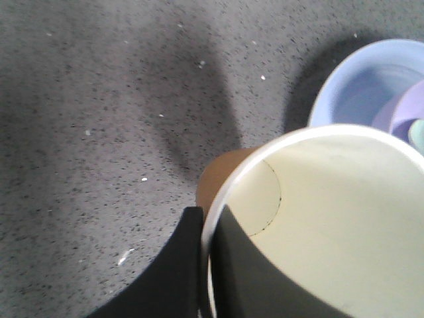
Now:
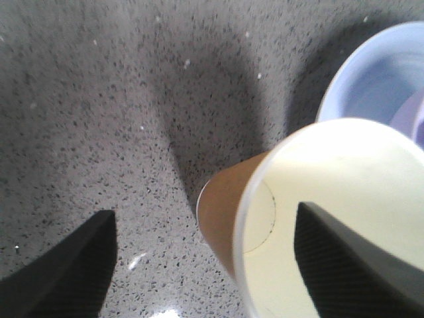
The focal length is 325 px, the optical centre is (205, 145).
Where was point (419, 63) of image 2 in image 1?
[399, 74]
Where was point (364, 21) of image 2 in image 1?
[354, 36]
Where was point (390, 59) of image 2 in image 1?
[374, 69]
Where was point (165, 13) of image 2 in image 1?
[186, 21]
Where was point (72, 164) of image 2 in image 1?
[103, 142]
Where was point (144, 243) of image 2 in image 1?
[160, 212]
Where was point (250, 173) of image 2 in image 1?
moved
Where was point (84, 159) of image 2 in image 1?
[113, 138]
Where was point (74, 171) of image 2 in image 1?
[105, 148]
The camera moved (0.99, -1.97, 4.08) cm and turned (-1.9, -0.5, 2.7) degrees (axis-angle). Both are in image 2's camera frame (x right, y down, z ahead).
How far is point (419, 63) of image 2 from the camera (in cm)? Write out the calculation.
Same point in image 1: (399, 74)
Lens distortion: small
Without the rotation = (399, 74) rotated by (1.9, 0.5, -2.7) degrees = (401, 53)
Disparity in x = 401 − 419 = -18 px
Pixels from centre = 401 − 205 = 196 px
Depth = (focal length × move right − pixels from centre × move ahead) / disparity = (325 × 0.99 − 196 × 4.08) / (-18) = (321.75 − 799.68) / (-18) = -477.93 / (-18) = 26.6 cm
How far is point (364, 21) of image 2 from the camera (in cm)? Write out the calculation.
Same point in image 1: (354, 36)
Lens distortion: small
Without the rotation = (354, 36) rotated by (1.9, 0.5, -2.7) degrees = (354, 16)
Disparity in x = 354 − 364 = -10 px
Pixels from centre = 354 − 205 = 149 px
Depth = (focal length × move right − pixels from centre × move ahead) / disparity = (325 × 0.99 − 149 × 4.08) / (-10) = (321.75 − 607.92) / (-10) = -286.17 / (-10) = 28.6 cm
